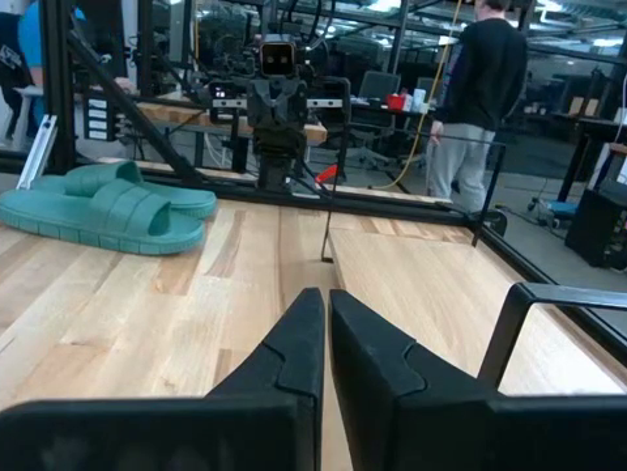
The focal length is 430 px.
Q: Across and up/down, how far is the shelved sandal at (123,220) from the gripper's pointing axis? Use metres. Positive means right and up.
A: -0.211, -0.106
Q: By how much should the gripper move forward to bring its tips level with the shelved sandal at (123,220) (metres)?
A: 0.372
